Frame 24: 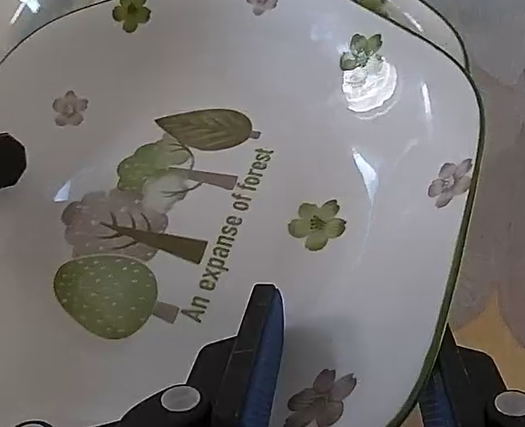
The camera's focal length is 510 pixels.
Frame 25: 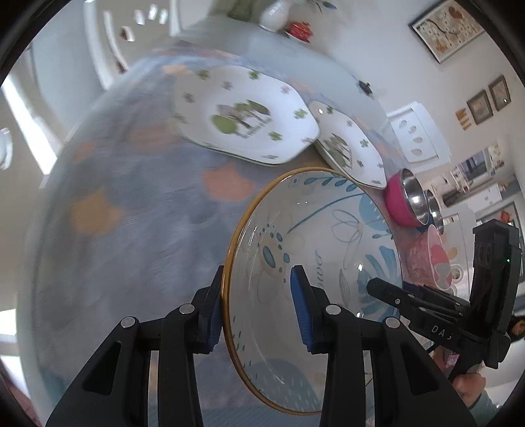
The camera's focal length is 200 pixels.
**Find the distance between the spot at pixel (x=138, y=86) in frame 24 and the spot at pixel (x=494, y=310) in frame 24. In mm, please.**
Roughly 155 millimeters

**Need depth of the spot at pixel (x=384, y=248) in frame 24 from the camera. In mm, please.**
Roughly 126 millimeters

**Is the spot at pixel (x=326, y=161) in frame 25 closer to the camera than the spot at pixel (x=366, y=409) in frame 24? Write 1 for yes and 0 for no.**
0

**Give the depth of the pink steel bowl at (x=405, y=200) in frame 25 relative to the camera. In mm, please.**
Roughly 292 millimeters

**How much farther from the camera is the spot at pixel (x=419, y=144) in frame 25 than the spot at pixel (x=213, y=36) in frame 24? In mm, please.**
428 millimeters

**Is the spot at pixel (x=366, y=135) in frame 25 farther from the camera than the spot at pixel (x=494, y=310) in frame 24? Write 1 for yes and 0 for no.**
1

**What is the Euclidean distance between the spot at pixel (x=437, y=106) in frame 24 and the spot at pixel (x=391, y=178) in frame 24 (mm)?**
Roughly 24 millimeters

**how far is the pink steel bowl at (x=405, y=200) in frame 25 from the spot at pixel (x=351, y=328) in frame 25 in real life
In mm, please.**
Roughly 332 millimeters

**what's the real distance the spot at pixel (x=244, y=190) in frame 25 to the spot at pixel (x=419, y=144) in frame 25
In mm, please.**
Roughly 836 millimeters

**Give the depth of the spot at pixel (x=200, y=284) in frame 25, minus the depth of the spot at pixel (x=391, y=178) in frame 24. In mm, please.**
38 millimeters

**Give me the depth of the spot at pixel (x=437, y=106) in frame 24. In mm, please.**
Roughly 130 millimeters

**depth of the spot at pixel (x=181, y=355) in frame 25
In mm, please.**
Roughly 51 millimeters

